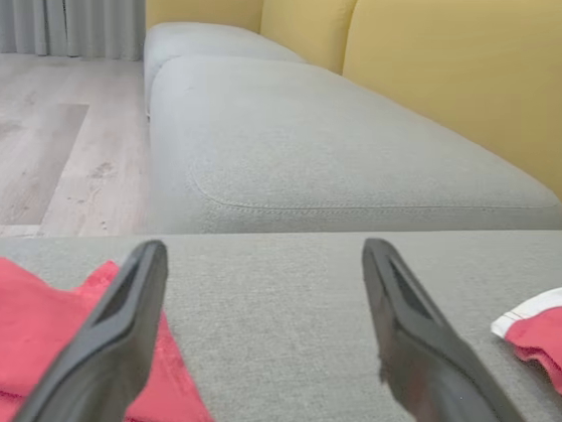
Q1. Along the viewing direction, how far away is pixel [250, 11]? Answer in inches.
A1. around 104.8 inches

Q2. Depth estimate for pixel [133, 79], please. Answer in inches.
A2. around 111.3 inches

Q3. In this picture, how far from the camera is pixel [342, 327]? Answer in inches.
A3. around 11.5 inches

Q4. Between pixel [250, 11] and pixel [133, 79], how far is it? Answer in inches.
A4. around 30.6 inches

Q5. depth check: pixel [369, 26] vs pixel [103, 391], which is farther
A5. pixel [369, 26]

